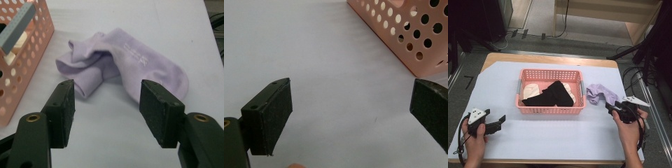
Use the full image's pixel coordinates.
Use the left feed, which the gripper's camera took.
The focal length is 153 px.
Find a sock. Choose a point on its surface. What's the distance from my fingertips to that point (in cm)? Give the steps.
Where the fingertips would meet: pixel (107, 92), depth ≈ 11.2 cm
Sock: pixel (129, 63), depth ≈ 21.0 cm
Forward = object depth - fingertip depth = 21.0 - 11.2 = 9.8 cm
Right of the fingertips ≈ 3.8 cm
Down from the fingertips ≈ -3.5 cm
Straight-line distance = √(forward² + right² + down²) = √(9.8² + 3.8² + (-3.5)²) = 11.1 cm
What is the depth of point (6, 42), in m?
0.151
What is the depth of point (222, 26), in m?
1.102
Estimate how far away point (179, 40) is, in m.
0.231
